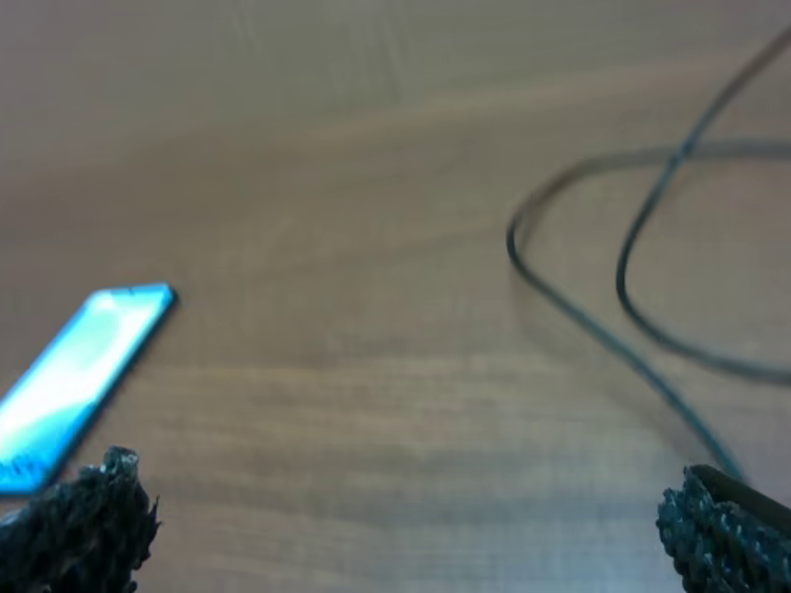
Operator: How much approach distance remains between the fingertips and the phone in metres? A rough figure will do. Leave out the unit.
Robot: 0.15
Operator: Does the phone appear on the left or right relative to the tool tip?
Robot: left
